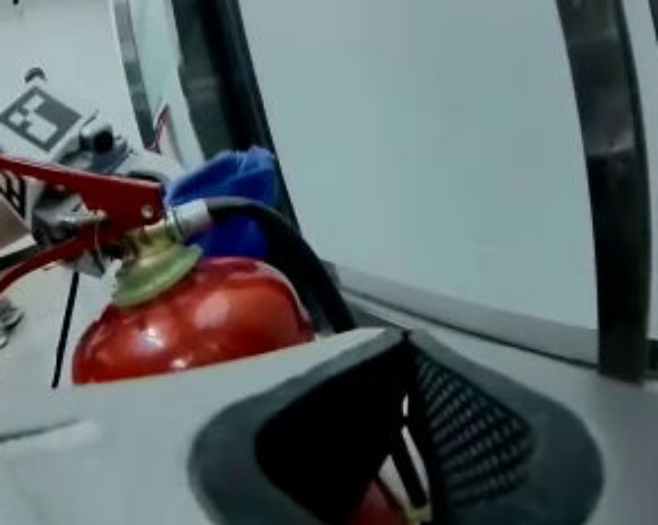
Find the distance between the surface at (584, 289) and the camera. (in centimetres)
25.6 cm
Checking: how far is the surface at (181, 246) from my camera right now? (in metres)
0.172 m
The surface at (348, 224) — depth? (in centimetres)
53.0 cm
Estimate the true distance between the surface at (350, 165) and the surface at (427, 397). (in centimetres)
39.2 cm
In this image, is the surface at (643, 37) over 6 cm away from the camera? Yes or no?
yes
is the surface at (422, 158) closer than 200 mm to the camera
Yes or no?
no
